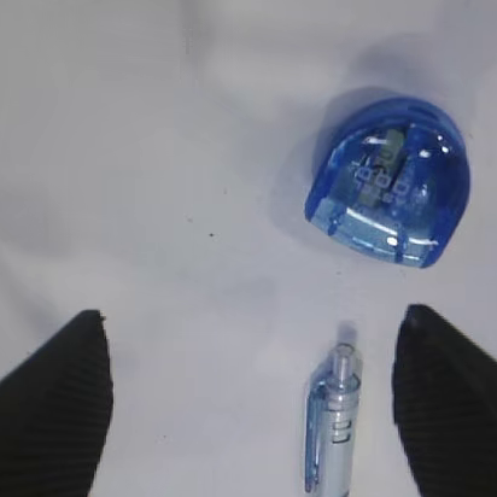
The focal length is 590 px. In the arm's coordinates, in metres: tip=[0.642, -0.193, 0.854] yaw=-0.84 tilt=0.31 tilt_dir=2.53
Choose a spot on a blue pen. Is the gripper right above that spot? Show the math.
Blue pen: at (329, 438)
Where the gripper would land: (301, 199)
Offset right in the picture ≈ 0.015 m
Offset up in the picture ≈ -0.074 m
Picture right, in the arm's axes = (cos(yaw), sin(yaw)) = (cos(-0.84), sin(-0.84)) = (0.667, -0.745)
Picture up, in the arm's axes = (-sin(yaw), cos(yaw)) = (0.745, 0.667)
Move = offset right × picture right + offset up × picture up = 0.015 × (0.667, -0.745) + (-0.074) × (0.745, 0.667) = (-0.045, -0.061) m
New position = tip + move = (0.642, -0.193) + (-0.045, -0.061) = (0.597, -0.254) m
Length of the move = √((-0.045)² + (-0.061)²) = 0.076 m
Lined up (within 0.02 m)? 0.076 ≥ 0.02, so no
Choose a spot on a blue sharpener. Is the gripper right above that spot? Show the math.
Blue sharpener: at (390, 193)
Where the gripper would land: (301, 199)
Offset right in the picture ≈ 0.025 m
Offset up in the picture ≈ 0.014 m
Picture right, in the arm's axes = (cos(yaw), sin(yaw)) = (cos(-0.84), sin(-0.84)) = (0.667, -0.745)
Picture up, in the arm's axes = (-sin(yaw), cos(yaw)) = (0.745, 0.667)
Move = offset right × picture right + offset up × picture up = 0.025 × (0.667, -0.745) + 0.014 × (0.745, 0.667) = (0.027, -0.009) m
New position = tip + move = (0.642, -0.193) + (0.027, -0.009) = (0.669, -0.202) m
Length of the move = √(0.027² + (-0.009)²) = 0.028 m
Lined up (within 0.02 m)? 0.028 ≥ 0.02, so no
